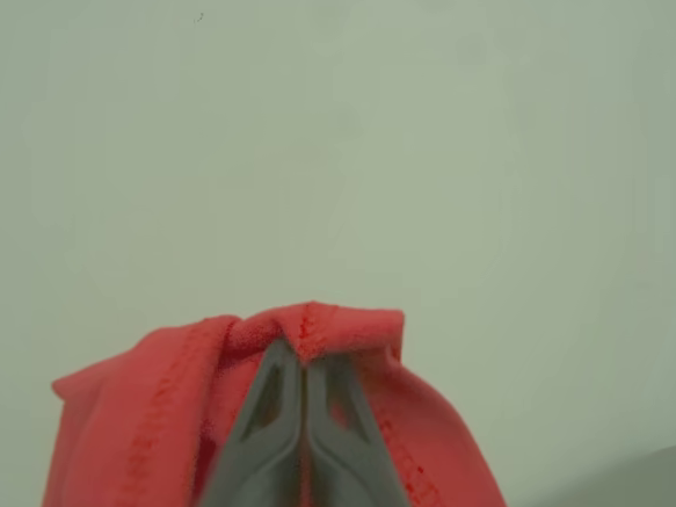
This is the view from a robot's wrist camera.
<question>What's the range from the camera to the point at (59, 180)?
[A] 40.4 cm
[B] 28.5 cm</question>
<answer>A</answer>
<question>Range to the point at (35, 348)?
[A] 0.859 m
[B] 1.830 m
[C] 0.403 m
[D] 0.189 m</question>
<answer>C</answer>
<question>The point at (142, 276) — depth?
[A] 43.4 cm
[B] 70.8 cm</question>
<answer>A</answer>
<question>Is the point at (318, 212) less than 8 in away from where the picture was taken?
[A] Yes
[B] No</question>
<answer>B</answer>
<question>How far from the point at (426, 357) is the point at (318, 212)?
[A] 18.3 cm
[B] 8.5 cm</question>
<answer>A</answer>
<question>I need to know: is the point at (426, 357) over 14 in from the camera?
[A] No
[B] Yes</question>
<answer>B</answer>
